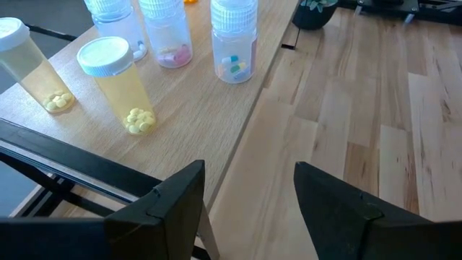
Prompt: From the camera's perspective, does the yellow pill bottle seen at 105,55 sit right or left of the hand?
Response: left

Prompt: Taking the white-capped yellow bottle seen at 24,62 as the fixed target, in which direction, right or left, must the yellow pill bottle seen at 105,55 travel within the frame?
Response: left

Prompt: If the camera-carrying gripper advances 0.014 m, do the fingertips travel past the point even with the yellow pill bottle seen at 105,55?
Response: no

Prompt: Is 0.026 m of forward travel enough to carry the fingertips beyond the point where they line up with the white-capped yellow bottle seen at 24,62?
Response: no

Prompt: Gripper should avoid the white-capped yellow bottle seen at 24,62. Up or down in the image?
Response: down

